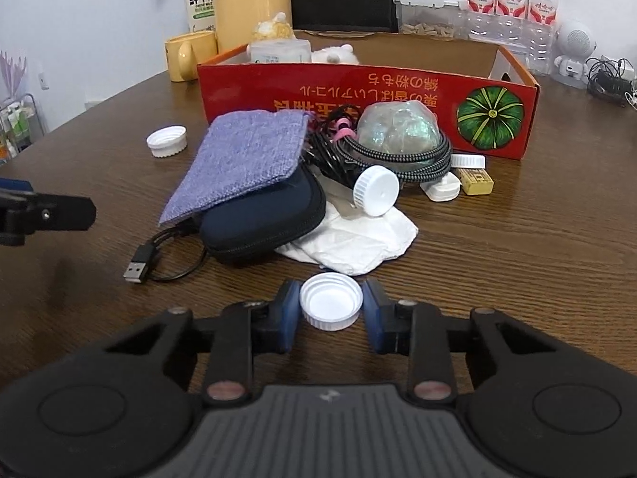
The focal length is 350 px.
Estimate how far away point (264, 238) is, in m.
0.18
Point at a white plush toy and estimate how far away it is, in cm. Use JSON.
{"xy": [336, 55], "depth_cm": 38.3}
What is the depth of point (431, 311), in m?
0.09
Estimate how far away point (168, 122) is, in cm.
39.9
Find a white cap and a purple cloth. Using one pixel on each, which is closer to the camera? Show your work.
White cap: at (329, 297), depth ≈ 15.3 cm
Purple cloth: at (252, 149), depth ≈ 22.6 cm
Comparison: 15.3 < 22.6
Closer: white cap
